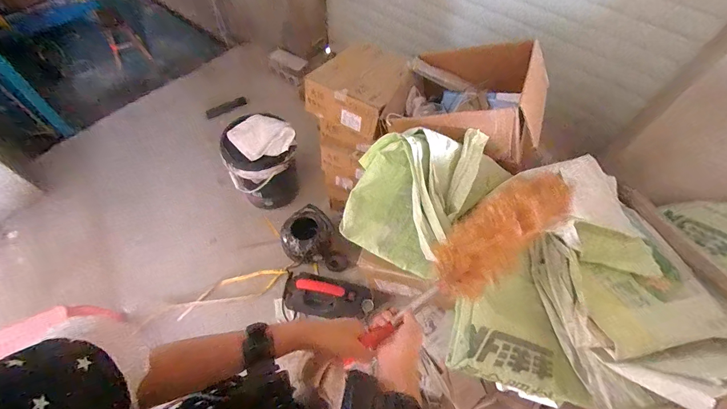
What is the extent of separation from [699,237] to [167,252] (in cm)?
215.3

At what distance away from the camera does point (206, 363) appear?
393 millimetres

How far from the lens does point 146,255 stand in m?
1.634

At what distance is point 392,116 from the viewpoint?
1.013 metres

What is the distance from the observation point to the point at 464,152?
91.8cm

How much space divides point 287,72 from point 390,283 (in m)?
1.478

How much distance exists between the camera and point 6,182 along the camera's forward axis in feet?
4.698

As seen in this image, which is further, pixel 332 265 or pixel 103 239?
pixel 103 239

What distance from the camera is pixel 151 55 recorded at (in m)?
2.115

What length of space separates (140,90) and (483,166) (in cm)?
209.1

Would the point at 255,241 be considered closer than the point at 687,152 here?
No

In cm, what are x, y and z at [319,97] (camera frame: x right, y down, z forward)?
(-15.8, -38.2, 119.4)

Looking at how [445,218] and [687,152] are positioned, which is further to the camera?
[687,152]

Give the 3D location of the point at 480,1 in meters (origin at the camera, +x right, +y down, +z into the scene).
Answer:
(0.644, -1.119, 1.844)

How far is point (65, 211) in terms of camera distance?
158.5cm

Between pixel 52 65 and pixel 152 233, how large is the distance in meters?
1.208

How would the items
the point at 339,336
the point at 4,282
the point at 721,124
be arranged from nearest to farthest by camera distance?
the point at 339,336
the point at 721,124
the point at 4,282

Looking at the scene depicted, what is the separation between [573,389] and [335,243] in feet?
3.014

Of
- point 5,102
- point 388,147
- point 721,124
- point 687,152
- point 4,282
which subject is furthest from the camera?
point 5,102

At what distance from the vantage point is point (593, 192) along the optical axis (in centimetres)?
97.9

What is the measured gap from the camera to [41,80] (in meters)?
1.930

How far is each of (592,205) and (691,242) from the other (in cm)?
36.7

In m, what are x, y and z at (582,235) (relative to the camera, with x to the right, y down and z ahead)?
(0.604, 0.086, 0.922)
